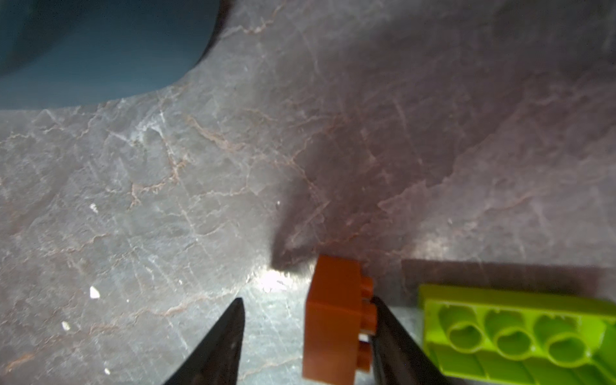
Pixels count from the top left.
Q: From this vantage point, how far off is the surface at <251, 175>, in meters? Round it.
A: Approximately 0.10 meters
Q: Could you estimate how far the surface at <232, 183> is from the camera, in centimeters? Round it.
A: Approximately 10 centimeters
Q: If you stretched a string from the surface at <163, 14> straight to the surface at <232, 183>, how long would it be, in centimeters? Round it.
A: Approximately 6 centimeters
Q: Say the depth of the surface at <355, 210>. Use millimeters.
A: Approximately 96 millimeters
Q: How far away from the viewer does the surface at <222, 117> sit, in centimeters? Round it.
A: Approximately 10 centimeters
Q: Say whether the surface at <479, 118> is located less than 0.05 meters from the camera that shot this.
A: No
